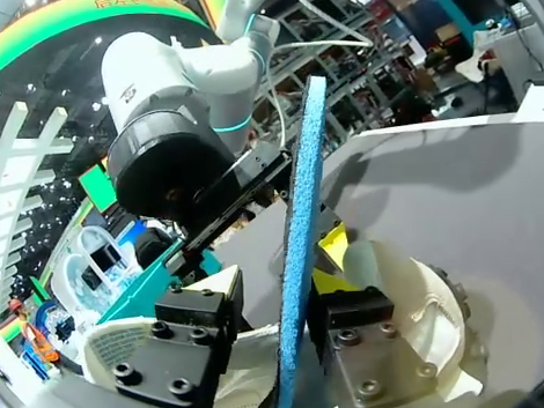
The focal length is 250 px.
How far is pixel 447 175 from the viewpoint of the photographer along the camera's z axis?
0.854ft

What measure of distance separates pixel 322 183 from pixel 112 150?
0.61 meters

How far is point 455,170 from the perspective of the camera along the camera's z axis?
0.25 m

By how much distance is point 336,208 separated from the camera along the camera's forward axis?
18.23 inches

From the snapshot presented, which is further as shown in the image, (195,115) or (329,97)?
(329,97)

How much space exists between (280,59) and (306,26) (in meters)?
0.45

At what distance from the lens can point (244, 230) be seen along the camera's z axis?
884 mm

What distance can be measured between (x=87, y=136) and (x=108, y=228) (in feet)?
8.92

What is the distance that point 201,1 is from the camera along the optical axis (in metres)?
3.93

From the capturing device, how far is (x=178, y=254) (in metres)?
0.18

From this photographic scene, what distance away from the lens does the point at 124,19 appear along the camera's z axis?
2.98 m

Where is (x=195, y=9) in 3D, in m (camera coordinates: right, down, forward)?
(-1.857, -4.361, 4.090)

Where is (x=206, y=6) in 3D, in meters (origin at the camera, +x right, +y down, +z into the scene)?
(-1.578, -4.418, 4.072)

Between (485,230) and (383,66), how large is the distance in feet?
8.39

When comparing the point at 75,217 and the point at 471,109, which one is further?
the point at 75,217

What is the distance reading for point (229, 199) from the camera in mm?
172

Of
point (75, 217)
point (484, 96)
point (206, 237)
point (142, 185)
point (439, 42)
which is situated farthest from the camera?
point (75, 217)

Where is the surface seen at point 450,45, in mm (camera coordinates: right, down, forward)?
(2777, -2392, 2428)

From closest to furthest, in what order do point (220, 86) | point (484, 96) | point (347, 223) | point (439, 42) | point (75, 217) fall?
point (220, 86) < point (347, 223) < point (484, 96) < point (439, 42) < point (75, 217)

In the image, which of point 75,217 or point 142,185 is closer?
point 142,185

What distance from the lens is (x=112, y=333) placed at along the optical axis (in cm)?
9.8

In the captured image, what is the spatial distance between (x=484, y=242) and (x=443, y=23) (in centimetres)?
503.8

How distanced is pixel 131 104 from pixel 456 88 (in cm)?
340.6
